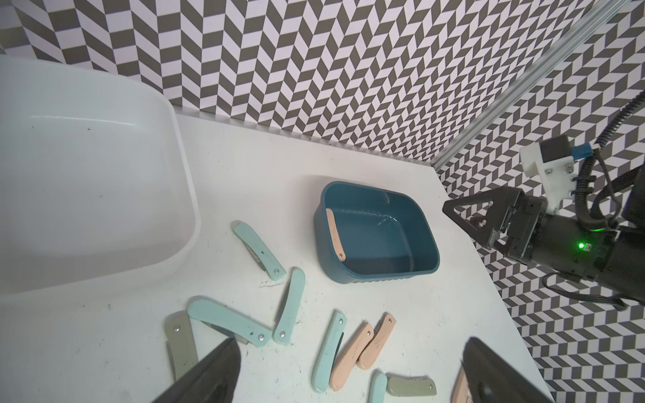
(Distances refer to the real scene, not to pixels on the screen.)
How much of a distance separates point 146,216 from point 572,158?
0.494 m

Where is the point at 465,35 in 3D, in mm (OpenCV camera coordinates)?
(252, -347, 462)

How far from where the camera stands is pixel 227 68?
36.9 cm

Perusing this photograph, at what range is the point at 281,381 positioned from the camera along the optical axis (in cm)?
27.3

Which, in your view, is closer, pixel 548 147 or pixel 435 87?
pixel 548 147

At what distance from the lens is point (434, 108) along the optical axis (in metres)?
0.610

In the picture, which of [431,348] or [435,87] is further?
[435,87]

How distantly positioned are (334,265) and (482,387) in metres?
0.268

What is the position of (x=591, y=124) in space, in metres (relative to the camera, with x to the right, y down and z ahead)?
(0.589, -0.206, 0.531)

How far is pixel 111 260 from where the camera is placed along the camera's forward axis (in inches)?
9.56

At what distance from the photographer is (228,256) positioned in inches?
12.15

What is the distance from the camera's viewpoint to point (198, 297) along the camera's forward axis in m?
0.268

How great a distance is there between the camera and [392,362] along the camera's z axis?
0.363 meters

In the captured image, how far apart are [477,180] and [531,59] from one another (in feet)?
1.038

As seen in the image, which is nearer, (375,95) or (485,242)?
(485,242)

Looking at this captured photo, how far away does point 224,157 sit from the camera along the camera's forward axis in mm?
374

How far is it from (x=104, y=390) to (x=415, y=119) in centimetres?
71.0

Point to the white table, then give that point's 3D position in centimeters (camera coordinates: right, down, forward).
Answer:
[348,167], at (1.9, -10.9, 54.6)
